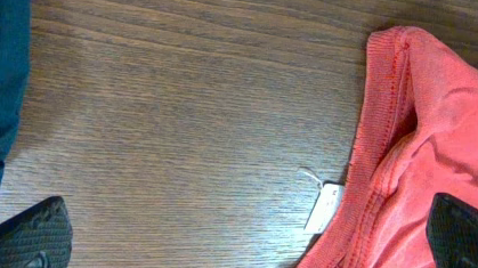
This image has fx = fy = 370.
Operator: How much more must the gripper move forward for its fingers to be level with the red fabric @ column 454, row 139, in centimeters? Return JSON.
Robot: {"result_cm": 9.1}
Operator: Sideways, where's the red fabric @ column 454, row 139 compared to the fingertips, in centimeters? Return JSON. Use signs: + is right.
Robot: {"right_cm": 10.7}
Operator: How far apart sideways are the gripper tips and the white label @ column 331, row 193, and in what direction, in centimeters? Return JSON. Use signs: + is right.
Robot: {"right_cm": 4.3}
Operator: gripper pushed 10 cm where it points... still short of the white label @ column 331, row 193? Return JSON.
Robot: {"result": false}
